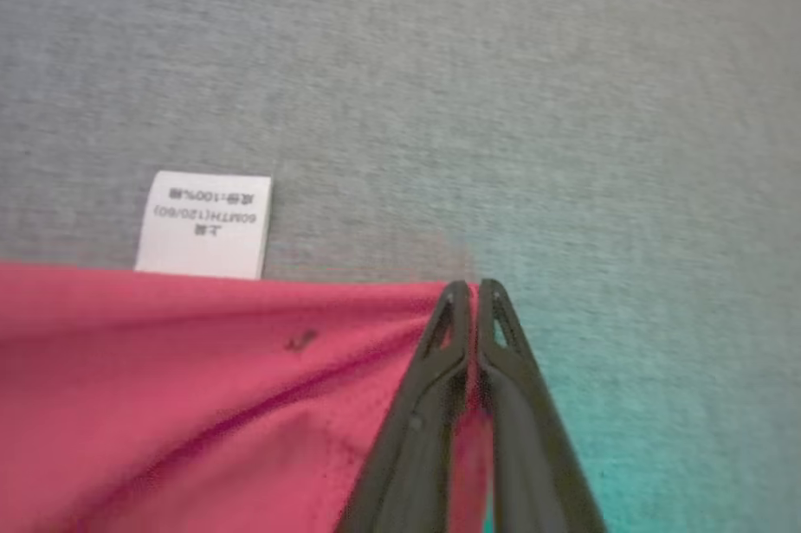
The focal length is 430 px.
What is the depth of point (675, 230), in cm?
13.6
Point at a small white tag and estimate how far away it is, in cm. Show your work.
Pixel: (205, 222)
Edge pixels: (143, 219), (266, 228)
Span in pixels = sqrt((266 - 143)**2 + (228 - 219)**2) = 123 px
Real span ~ 2.8 cm
Depth = focal length * real span / span in pixels = 430 * 2.8 / 123 = 9.8 cm
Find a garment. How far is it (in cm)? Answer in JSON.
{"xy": [143, 401], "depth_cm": 8.2}
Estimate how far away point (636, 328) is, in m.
0.119
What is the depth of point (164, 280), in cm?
9.0
